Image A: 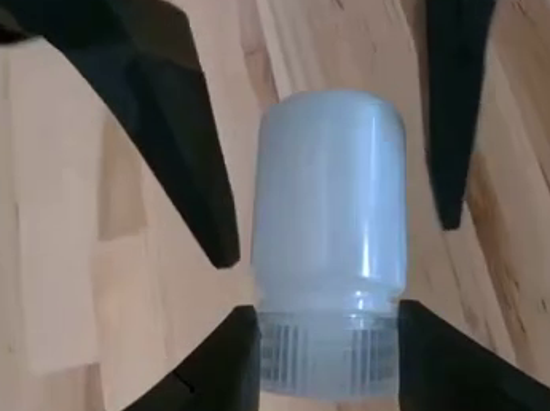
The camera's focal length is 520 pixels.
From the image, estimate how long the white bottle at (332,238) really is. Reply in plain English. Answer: Based on the photo, the length of the white bottle at (332,238) is estimated at 6.4 centimeters.
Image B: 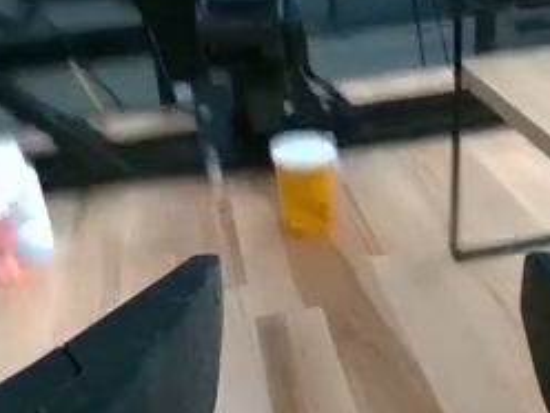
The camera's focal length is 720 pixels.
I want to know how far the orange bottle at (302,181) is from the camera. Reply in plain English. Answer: The orange bottle at (302,181) is at a depth of 52.0 centimeters.
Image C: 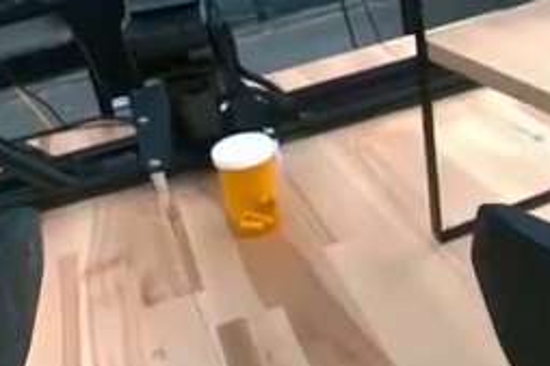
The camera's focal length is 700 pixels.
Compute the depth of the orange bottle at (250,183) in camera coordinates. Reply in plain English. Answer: The z-distance from the camera to the orange bottle at (250,183) is 50.6 centimeters.
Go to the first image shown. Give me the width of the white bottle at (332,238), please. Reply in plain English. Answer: The estimated width of the white bottle at (332,238) is 3.2 centimeters.
